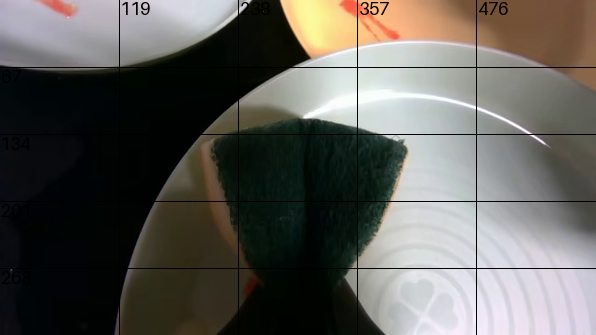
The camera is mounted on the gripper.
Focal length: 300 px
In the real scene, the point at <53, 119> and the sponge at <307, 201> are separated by 115 mm, point to point.
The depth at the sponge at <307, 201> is 75 mm.
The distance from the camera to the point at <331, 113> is 117 mm.
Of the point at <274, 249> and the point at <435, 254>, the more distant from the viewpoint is the point at <435, 254>.
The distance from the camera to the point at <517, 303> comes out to 104 mm.
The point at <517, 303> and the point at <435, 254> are 32 mm apart.
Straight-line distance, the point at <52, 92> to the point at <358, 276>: 143 mm.
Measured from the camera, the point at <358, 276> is 105 mm away.
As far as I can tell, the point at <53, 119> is 121 mm from the camera.
